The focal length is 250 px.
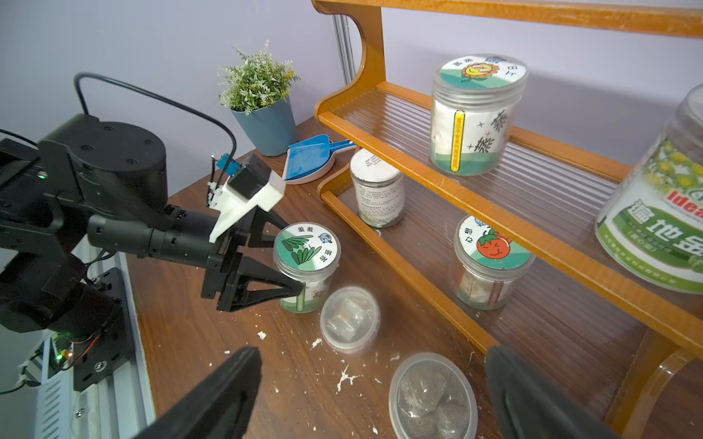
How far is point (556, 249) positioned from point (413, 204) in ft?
0.897

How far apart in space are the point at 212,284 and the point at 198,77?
0.525m

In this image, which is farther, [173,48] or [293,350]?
[173,48]

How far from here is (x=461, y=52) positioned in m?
0.524

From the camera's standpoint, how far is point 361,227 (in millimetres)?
425

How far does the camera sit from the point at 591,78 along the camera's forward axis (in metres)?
0.394

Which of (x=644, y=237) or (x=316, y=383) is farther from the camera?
(x=316, y=383)

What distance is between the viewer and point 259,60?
520 millimetres

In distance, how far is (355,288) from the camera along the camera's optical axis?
310 millimetres

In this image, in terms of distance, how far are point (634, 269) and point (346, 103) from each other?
0.384m

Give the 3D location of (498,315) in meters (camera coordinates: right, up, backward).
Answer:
(0.187, -0.118, -0.325)

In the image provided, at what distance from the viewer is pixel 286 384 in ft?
1.022

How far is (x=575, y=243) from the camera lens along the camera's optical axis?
0.675ft

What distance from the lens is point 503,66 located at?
0.756 feet

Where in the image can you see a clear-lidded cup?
(434,399)

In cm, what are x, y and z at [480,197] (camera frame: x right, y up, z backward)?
(12.1, 2.0, -24.1)

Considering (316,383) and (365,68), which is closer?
(316,383)

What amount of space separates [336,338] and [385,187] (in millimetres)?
203
